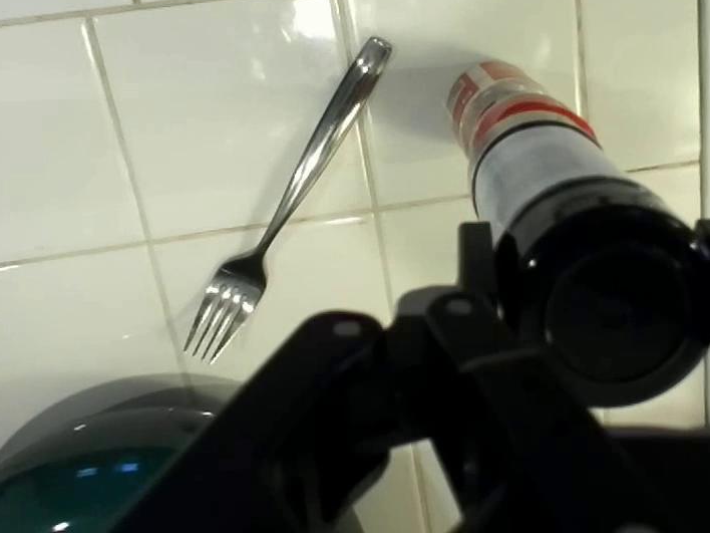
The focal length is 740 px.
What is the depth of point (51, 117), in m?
0.34
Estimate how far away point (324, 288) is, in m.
0.38
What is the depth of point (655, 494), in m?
0.07
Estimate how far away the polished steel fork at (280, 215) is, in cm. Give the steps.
Real size ~ 18.4 cm
Edges: (193, 355), (388, 43)
Apparent size = sqrt((388 - 193)**2 + (355 - 43)**2) = 368 px
Depth = focal length * real size / apparent size = 740 * 18.4 / 368 = 37.0 cm
